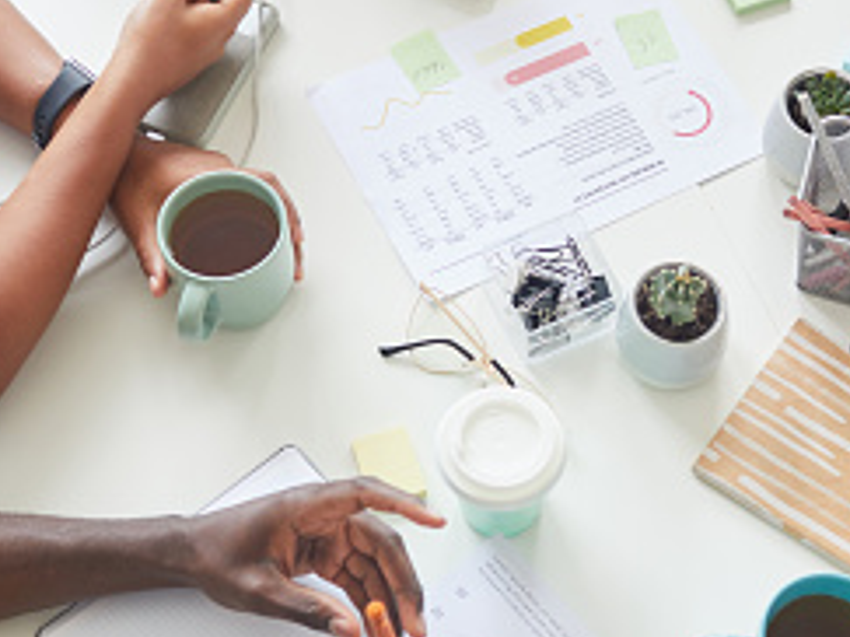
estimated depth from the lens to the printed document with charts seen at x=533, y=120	123.8 centimeters
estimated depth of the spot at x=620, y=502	108.8 centimeters
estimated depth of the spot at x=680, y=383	112.3 centimeters
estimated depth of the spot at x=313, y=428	110.2 centimeters
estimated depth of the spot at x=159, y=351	112.4 centimeters
